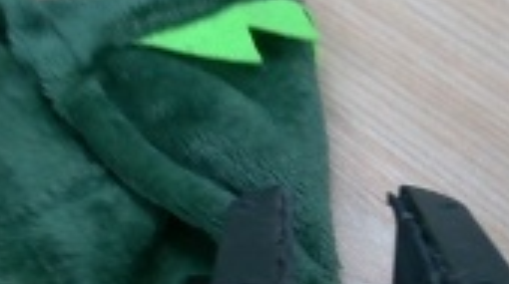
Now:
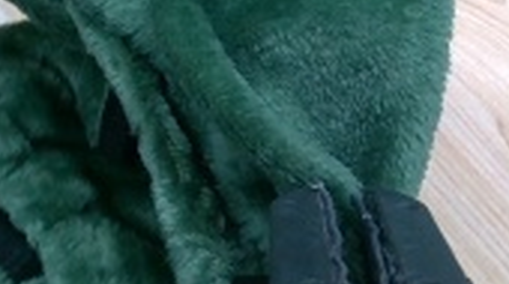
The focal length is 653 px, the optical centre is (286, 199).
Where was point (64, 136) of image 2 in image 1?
moved
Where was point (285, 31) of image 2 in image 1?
moved
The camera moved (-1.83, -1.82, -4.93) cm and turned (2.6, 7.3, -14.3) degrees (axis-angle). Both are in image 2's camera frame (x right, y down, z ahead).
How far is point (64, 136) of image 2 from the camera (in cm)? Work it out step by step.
In image 1: it moved, so can't triangulate
Estimated depth ~ 17.1 cm
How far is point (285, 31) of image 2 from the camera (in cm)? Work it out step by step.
In image 1: it moved, so can't triangulate
Estimated depth ~ 9.9 cm
